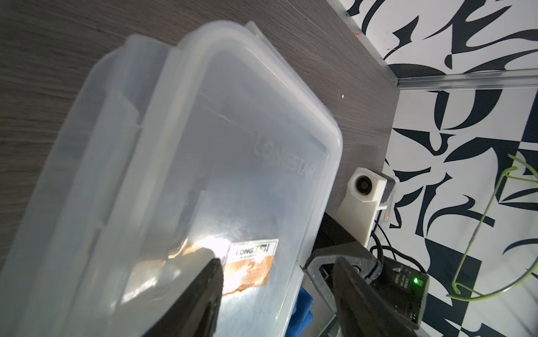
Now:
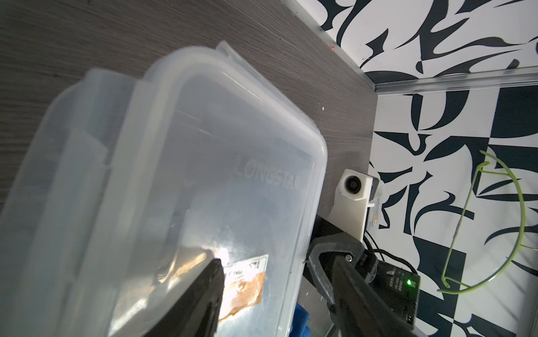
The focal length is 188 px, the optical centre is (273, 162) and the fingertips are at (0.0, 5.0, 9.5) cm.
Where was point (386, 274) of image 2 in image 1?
[392, 271]
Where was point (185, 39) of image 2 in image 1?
[215, 9]
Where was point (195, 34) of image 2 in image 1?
[225, 4]
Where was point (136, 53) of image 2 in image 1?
[170, 17]
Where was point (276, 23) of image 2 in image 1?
[303, 1]
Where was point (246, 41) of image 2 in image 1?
[273, 17]
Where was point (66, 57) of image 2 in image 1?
[109, 14]
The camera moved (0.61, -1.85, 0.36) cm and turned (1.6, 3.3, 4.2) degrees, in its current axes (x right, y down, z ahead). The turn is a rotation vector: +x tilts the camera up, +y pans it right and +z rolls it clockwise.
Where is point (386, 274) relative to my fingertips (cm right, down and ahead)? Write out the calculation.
Same point in image 1: (392, 271)
Lens distortion: small
Corrected for the turn = (392, 271) rotated by (-1.6, -3.3, -4.2) degrees = (387, 266)
Shift in y = 266 − 274 = -8 px, too small to triangulate
Estimated depth ≈ 23.4 cm
Right of the camera ≈ 14.0 cm
Down from the camera ≈ 13.1 cm
Offset = (right, down, depth) − fingertips = (14.0, 13.1, 23.4) − (0.0, 5.0, 9.5) = (14.0, 8.1, 13.9) cm
Between the fingers? no
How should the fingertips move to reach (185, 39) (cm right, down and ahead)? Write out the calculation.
Same point in image 1: (215, 9)
Lens distortion: small, but non-square pixels can throw off triangulation
Estimated depth ≈ 16.3 cm
Right of the camera ≈ -7.7 cm
Down from the camera ≈ -10.0 cm
Offset = (right, down, depth) − fingertips = (-7.7, -10.0, 16.3) − (0.0, 5.0, 9.5) = (-7.7, -15.0, 6.8) cm
Between the fingers? no
